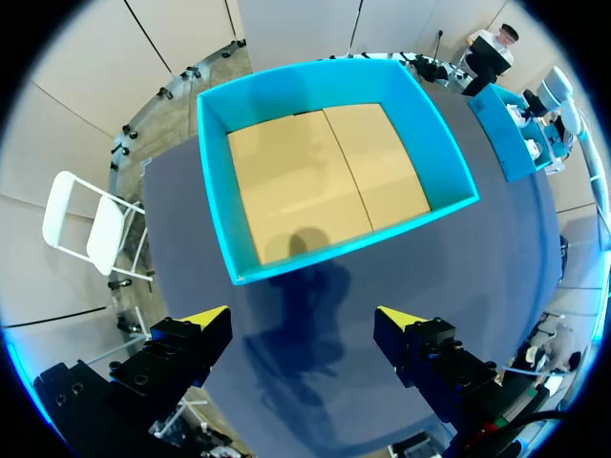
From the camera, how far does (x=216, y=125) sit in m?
0.293

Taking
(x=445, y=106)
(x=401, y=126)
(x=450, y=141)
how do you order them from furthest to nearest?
(x=445, y=106) → (x=401, y=126) → (x=450, y=141)

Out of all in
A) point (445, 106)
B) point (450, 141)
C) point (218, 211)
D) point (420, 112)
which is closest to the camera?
point (218, 211)

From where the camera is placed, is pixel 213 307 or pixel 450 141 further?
pixel 213 307

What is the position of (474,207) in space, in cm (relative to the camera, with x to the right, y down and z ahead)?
(43.0, -6.6, 36.9)

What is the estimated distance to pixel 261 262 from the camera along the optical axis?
345 millimetres

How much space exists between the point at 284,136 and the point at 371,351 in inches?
18.14

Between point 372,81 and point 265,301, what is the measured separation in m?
0.474

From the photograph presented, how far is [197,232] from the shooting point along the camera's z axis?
35.3cm

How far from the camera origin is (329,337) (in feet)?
1.114

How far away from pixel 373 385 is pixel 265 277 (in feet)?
1.193

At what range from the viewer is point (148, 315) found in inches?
41.62

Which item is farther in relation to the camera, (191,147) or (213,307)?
(191,147)

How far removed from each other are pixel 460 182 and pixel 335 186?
0.745 ft

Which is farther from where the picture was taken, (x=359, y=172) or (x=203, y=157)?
(x=359, y=172)

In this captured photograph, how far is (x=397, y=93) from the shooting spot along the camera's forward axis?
0.303m

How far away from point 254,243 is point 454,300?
451 mm

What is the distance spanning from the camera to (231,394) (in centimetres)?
32.2

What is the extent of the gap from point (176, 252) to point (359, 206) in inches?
14.56

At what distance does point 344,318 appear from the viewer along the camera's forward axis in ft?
1.126

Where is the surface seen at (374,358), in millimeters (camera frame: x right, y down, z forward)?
(144, 252, 335)

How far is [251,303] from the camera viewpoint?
1.126 feet

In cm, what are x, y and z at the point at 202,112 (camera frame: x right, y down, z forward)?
(-15.0, -18.1, 23.3)
